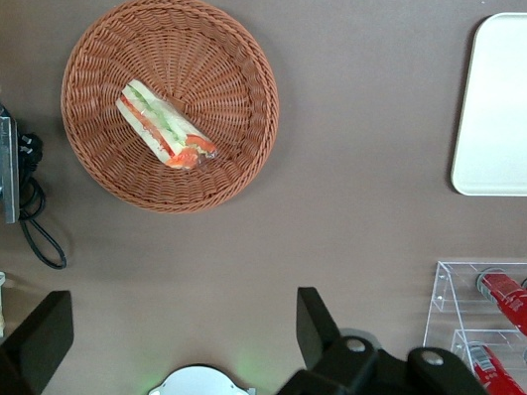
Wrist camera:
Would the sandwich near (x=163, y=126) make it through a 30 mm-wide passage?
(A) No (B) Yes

(A) No

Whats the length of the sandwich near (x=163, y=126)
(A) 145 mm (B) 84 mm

(A) 145 mm

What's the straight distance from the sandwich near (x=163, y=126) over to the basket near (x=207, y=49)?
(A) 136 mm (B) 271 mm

(A) 136 mm

